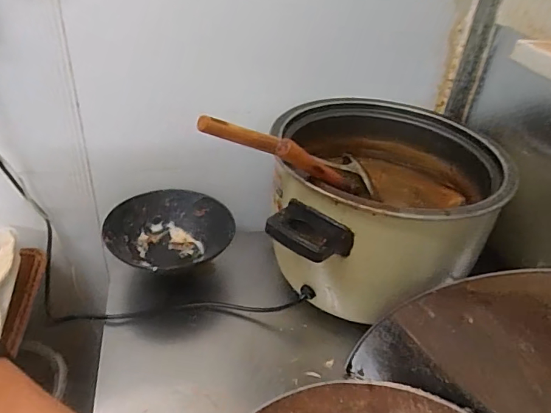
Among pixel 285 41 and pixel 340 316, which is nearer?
pixel 340 316

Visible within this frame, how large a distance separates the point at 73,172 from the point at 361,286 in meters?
0.486

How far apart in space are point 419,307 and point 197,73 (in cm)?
58.2

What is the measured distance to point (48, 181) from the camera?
0.727m

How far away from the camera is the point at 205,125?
465mm

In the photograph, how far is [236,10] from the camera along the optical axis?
0.700m

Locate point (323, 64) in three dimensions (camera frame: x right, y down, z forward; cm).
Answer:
(8.4, -25.0, 79.5)

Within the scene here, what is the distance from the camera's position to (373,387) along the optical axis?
49.5 cm

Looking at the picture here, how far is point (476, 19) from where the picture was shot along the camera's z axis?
2.220ft

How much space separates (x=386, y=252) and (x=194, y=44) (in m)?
0.500

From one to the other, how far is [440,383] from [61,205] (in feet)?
2.090

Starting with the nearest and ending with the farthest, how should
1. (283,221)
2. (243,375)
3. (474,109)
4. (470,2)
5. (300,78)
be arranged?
1. (283,221)
2. (243,375)
3. (470,2)
4. (474,109)
5. (300,78)

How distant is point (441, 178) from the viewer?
2.367ft

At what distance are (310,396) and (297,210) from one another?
212mm

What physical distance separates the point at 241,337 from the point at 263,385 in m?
0.077

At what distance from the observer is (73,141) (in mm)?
694

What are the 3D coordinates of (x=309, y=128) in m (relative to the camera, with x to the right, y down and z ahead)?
(0.057, -0.130, 0.749)

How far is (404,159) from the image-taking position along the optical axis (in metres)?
0.739

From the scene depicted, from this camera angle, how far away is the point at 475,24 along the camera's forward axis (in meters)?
0.681

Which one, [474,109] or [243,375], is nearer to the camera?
[243,375]

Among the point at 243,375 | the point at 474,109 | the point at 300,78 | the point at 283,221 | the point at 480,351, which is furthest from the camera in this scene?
the point at 300,78

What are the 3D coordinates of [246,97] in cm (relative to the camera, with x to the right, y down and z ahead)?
(-5.5, -20.7, 85.7)

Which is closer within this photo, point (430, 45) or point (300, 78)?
point (430, 45)
